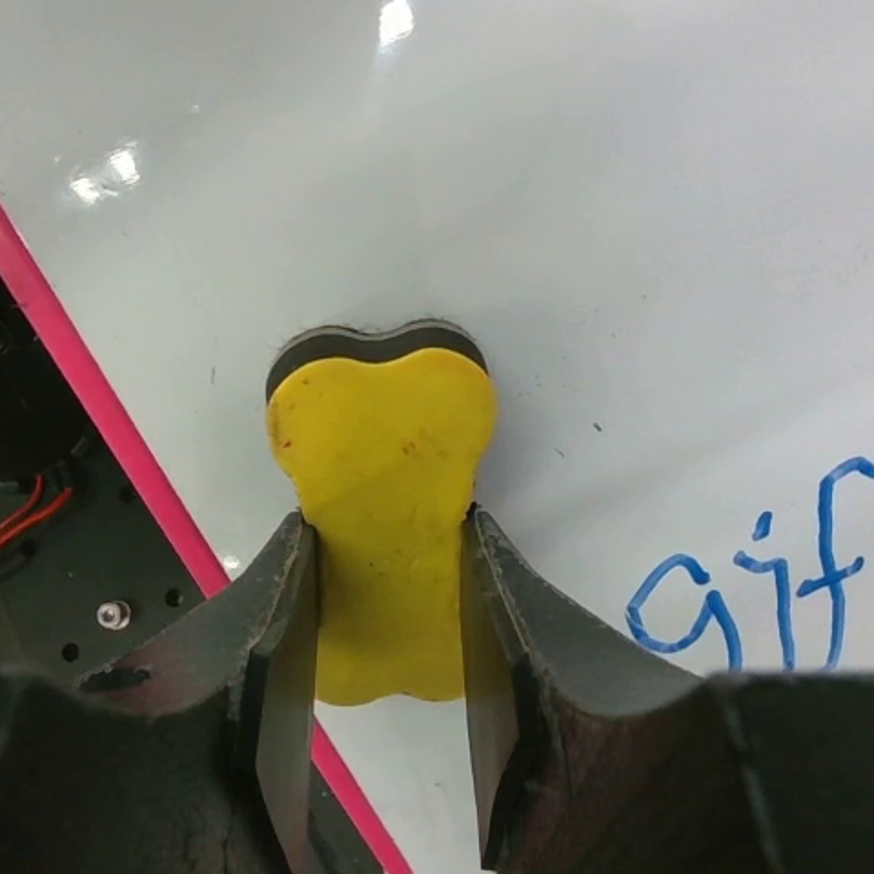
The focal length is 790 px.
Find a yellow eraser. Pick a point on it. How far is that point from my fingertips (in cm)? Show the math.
Where the fingertips would meet: pixel (393, 528), depth ≈ 15.0 cm
Yellow eraser: pixel (381, 457), depth ≈ 13.2 cm
Forward = object depth − fingertip depth = 13.2 − 15.0 = -1.8 cm
Right of the fingertips ≈ -0.2 cm
Down from the fingertips ≈ -1.4 cm
Straight-line distance = √(forward² + right² + down²) = √((-1.8)² + (-0.2)² + (-1.4)²) = 2.3 cm
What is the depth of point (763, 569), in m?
0.173
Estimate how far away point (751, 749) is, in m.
0.033
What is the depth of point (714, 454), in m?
0.157
